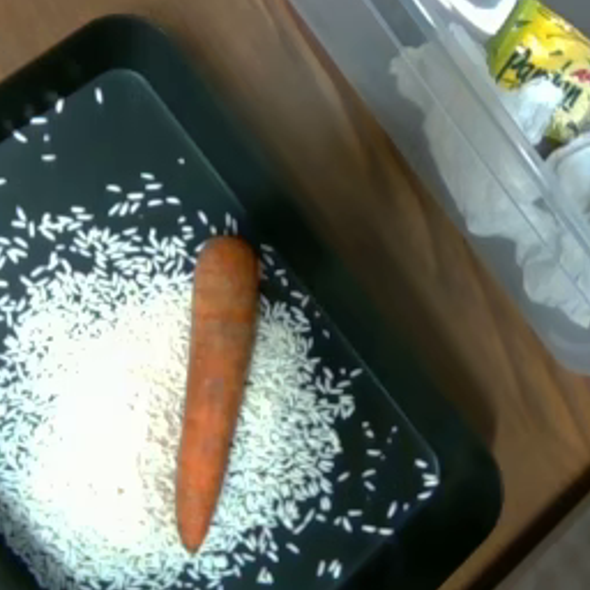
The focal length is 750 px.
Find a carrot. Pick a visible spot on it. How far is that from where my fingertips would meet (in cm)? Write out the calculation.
Where the fingertips would meet: at (257, 488), depth ≈ 9.5 cm
Carrot: at (227, 270), depth ≈ 31.2 cm
Ahead = object depth − fingertip depth = 31.2 − 9.5 = 21.7 cm
Right of the fingertips ≈ -1.5 cm
Down from the fingertips ≈ -1.4 cm
Distance = √(ahead² + right² + down²) = √(21.7² + (-1.5)² + (-1.4)²) = 21.8 cm
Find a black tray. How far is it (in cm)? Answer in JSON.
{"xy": [118, 56], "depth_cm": 33.0}
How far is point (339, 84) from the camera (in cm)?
36.6
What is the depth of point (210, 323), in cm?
31.1
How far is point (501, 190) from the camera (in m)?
0.31
